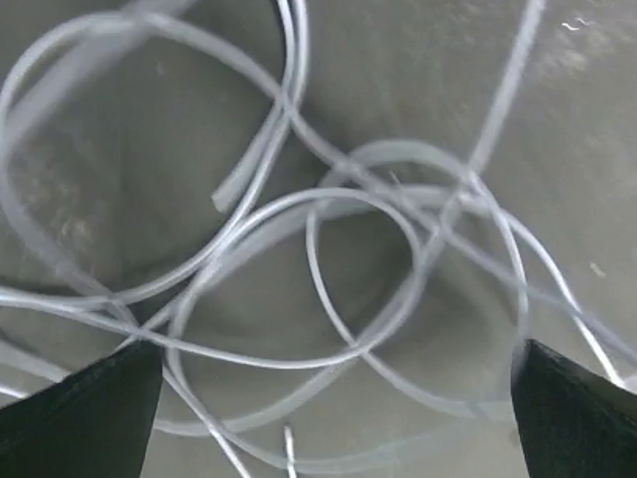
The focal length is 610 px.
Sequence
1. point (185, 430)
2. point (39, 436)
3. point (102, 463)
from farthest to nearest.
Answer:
1. point (185, 430)
2. point (102, 463)
3. point (39, 436)

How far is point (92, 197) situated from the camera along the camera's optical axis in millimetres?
134

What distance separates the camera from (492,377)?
15.9 centimetres

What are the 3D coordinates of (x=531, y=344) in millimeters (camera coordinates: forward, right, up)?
(139, 49, -24)

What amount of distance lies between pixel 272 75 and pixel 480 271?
0.218 feet

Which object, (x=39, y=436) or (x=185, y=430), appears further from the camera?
(x=185, y=430)

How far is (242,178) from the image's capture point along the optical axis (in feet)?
0.441

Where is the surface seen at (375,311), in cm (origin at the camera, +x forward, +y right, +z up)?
(14.9, 1.4, -1.8)

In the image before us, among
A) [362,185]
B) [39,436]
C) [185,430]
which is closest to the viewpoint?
[39,436]

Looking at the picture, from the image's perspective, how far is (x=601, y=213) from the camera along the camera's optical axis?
0.143 m

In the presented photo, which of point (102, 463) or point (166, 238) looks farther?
point (166, 238)

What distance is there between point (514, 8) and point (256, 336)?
93 mm

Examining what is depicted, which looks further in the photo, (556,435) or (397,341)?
(397,341)

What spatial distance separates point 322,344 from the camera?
0.152m

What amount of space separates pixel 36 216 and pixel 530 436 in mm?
119

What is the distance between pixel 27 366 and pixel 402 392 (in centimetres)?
9.5

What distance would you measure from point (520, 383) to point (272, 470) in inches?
2.89

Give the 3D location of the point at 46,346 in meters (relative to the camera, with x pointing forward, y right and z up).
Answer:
(0.147, -0.066, -0.026)

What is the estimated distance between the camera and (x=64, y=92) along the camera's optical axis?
12.5 cm

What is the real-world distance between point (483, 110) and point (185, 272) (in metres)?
0.076

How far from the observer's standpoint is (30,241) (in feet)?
0.449

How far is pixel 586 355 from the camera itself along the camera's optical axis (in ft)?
0.520

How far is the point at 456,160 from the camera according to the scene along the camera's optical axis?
13.6 centimetres
